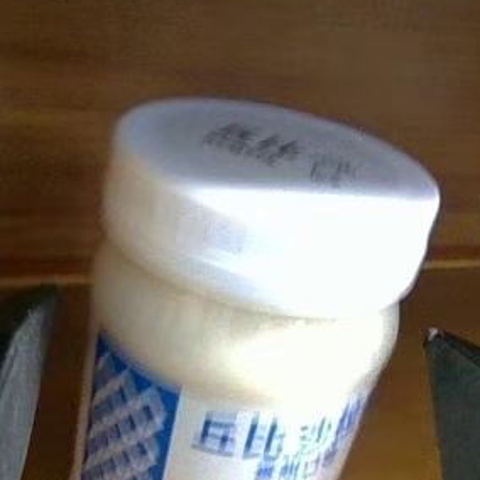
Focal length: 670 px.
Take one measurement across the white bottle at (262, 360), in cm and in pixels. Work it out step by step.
Physical span ≈ 5.3 cm
Opposite edges: (93, 337), (376, 376)
Span in pixels = √((376 - 93)² + (376 - 337)²) = 286 px
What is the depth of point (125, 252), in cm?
11.2
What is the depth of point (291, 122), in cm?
13.9
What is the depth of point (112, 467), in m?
0.128
